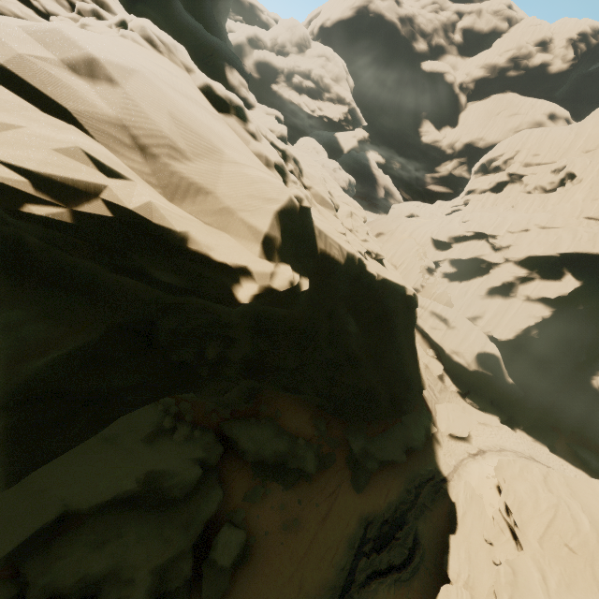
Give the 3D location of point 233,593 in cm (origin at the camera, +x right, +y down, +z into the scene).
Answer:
(-304, 1358, 1382)

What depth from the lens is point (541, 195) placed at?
4231cm

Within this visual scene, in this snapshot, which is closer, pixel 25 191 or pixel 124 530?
pixel 25 191

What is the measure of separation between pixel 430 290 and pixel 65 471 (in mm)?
36347

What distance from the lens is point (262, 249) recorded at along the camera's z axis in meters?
7.18

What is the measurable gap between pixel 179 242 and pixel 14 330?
305 centimetres

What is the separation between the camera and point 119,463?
1316 centimetres

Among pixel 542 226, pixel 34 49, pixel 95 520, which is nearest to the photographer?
pixel 34 49

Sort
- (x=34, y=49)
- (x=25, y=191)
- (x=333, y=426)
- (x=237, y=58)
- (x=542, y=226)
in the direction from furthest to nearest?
(x=237, y=58), (x=542, y=226), (x=333, y=426), (x=34, y=49), (x=25, y=191)

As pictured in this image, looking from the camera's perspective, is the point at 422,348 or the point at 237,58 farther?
the point at 237,58

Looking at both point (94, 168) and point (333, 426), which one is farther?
point (333, 426)

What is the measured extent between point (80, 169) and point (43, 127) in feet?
2.94

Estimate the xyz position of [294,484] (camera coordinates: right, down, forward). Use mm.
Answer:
(-294, 10560, 17109)

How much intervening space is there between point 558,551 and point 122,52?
86.3 feet

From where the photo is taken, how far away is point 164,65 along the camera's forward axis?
26.9 feet

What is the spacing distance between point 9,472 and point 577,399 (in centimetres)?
3946

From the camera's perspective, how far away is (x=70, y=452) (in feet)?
42.3

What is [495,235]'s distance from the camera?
115 feet

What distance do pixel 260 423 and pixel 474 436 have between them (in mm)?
20457

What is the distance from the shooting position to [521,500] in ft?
57.2

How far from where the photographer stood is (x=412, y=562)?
16.9 meters

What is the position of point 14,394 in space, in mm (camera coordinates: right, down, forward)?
(-4401, 1467, 4625)

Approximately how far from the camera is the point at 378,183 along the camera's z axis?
236ft
